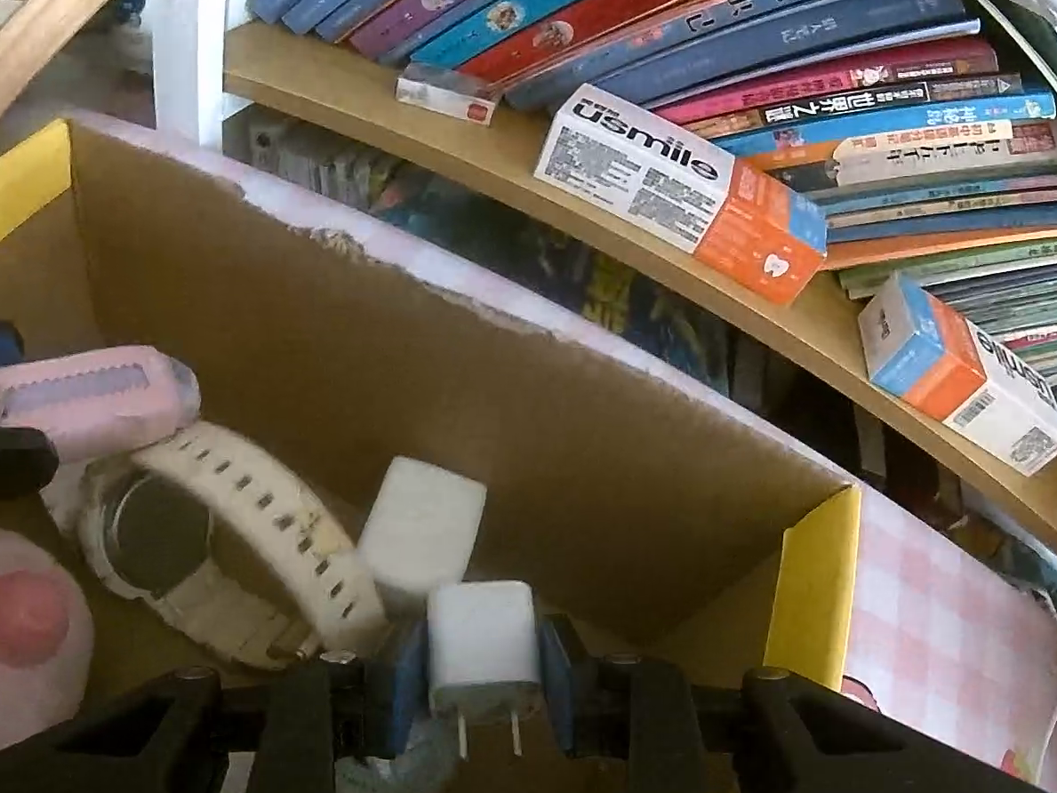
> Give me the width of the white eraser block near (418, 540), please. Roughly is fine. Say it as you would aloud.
twenty-nine millimetres
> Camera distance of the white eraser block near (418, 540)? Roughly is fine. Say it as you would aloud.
one hundred seventy-five millimetres
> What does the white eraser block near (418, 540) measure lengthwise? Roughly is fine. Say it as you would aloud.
forty-three millimetres
